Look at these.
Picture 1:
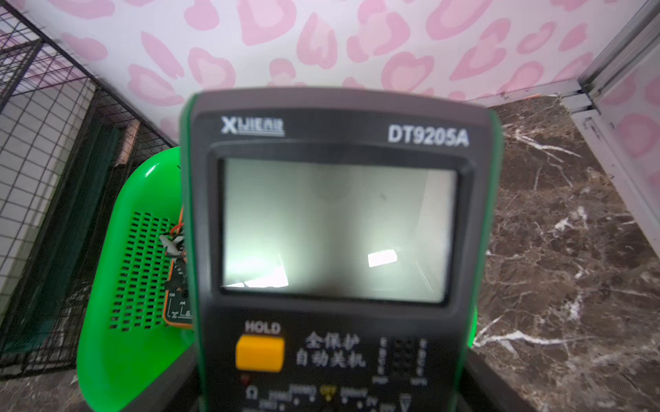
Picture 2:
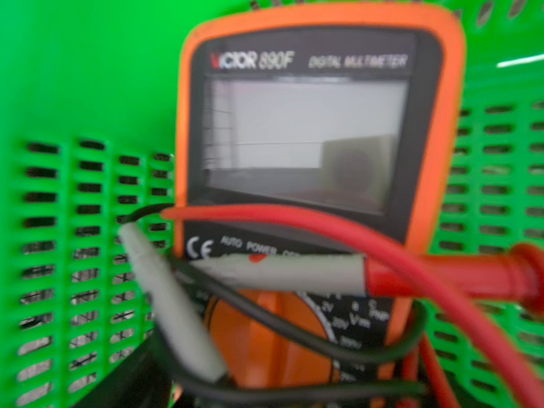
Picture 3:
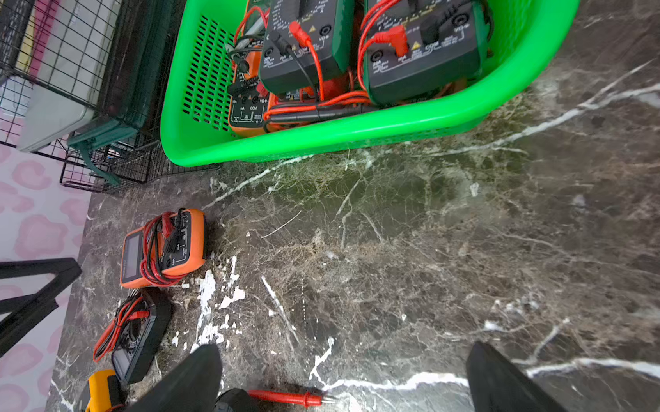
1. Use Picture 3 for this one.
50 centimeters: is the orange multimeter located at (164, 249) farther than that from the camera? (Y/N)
N
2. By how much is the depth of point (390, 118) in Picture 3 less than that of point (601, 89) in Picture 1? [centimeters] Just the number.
18.9
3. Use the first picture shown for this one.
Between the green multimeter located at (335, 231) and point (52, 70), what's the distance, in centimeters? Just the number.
41.4
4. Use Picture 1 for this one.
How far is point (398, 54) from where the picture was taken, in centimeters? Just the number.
30.9
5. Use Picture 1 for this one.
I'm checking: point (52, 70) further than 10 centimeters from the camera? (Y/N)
Y
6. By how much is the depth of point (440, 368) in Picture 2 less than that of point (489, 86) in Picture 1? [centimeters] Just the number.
30.5
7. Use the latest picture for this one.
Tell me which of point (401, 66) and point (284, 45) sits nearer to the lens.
point (401, 66)
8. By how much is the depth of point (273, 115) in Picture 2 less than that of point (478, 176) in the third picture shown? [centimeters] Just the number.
15.3
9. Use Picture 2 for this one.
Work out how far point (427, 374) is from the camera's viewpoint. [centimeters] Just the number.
6.6
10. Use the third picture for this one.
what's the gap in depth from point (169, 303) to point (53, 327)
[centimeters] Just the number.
21.0
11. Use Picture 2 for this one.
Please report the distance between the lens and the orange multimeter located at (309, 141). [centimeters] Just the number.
6.1
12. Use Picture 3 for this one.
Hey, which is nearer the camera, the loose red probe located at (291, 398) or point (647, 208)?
point (647, 208)
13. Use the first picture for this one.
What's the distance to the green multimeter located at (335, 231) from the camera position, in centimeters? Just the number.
6.4
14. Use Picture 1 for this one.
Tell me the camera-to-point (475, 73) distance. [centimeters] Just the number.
34.4
